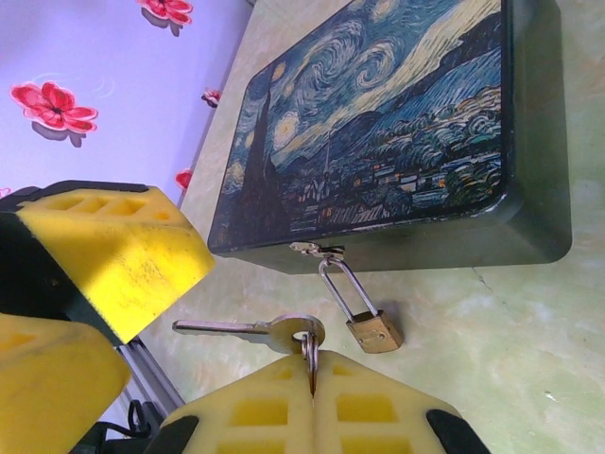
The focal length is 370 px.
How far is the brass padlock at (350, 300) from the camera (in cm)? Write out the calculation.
True size ≈ 7.3 cm
Edge pixels: (321, 262), (389, 351)
Size in the image = √((389 − 321)² + (351 − 262)²) = 112 px
Depth = focal length × true size ÷ size in the image = 370 × 7.3 ÷ 112 = 24.1 cm
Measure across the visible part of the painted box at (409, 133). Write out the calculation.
True size ≈ 24.9 cm
Edge pixels: (233, 140), (563, 127)
Size in the image = √((563 − 233)² + (140 − 127)²) = 330 px
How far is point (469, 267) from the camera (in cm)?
22.5
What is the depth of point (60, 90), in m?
0.594
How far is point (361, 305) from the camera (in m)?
0.279
